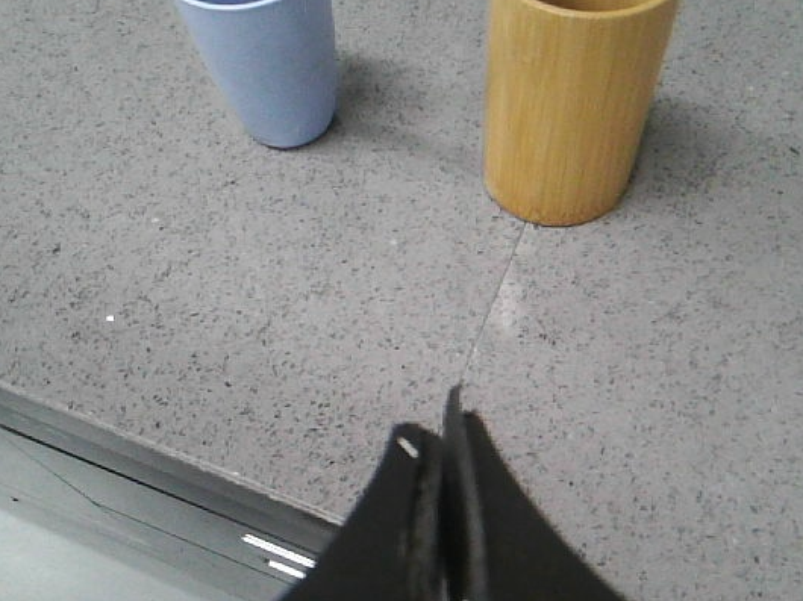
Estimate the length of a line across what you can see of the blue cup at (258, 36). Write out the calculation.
Actual span ≈ 7.0 cm
Endpoints: (194, 43), (333, 29)
Span in the image = sqrt((333 - 194)^2 + (43 - 29)^2) = 140 px
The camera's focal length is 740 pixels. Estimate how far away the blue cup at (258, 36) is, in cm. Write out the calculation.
Depth = focal length * actual span / span in the image = 740 * 7.0 / 140 = 37.0 cm
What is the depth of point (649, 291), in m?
0.370
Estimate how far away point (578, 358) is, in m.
0.351
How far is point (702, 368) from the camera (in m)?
0.345
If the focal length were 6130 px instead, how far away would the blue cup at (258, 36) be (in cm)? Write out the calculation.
Depth = focal length * actual span / span in the image = 6130 * 7.0 / 140 = 306.5 cm
